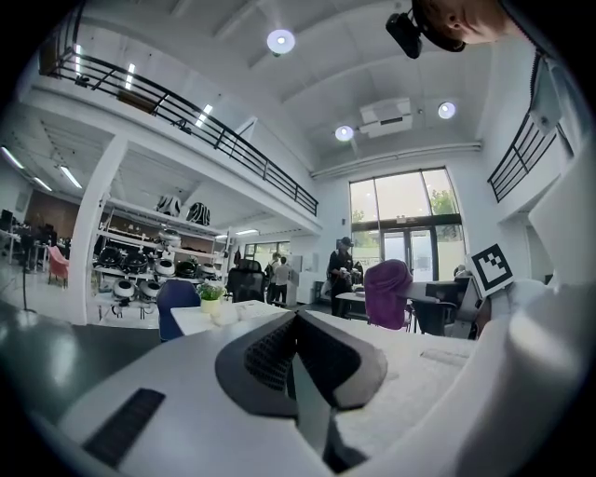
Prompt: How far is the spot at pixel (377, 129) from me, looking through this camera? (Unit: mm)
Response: 3140 mm

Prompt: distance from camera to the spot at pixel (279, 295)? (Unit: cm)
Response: 414.6 cm

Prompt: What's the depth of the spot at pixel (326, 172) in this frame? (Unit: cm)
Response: 498.2 cm

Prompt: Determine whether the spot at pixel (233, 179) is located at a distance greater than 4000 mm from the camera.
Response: no

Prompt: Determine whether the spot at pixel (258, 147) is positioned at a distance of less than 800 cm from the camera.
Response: yes

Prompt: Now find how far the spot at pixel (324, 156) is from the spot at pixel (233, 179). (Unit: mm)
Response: 4577 mm

